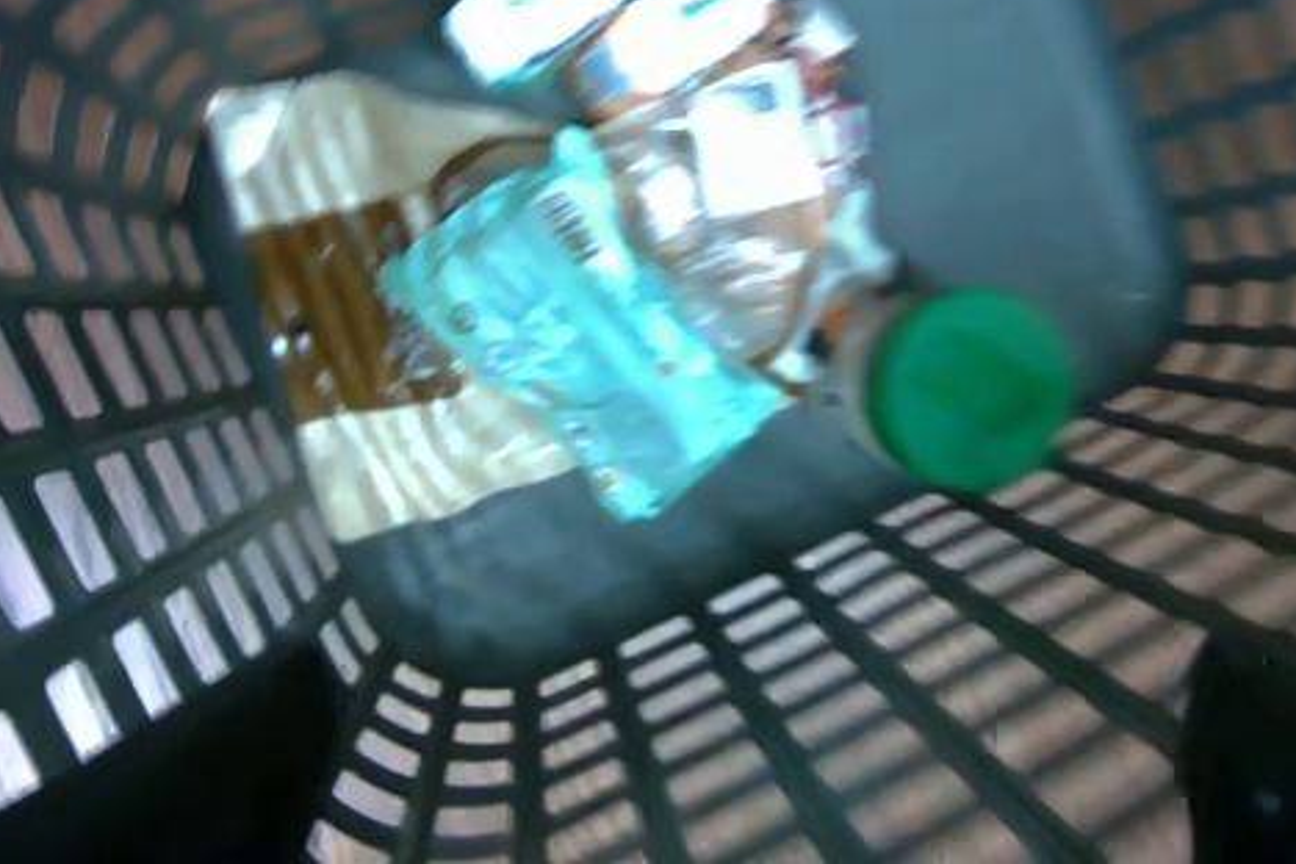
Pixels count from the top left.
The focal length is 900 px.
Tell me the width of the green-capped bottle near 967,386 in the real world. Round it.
About 6cm across.
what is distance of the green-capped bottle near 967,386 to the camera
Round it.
29cm, roughly.
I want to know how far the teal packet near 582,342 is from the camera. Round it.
The camera is 31cm from the teal packet near 582,342.
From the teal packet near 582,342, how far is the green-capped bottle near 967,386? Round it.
13cm
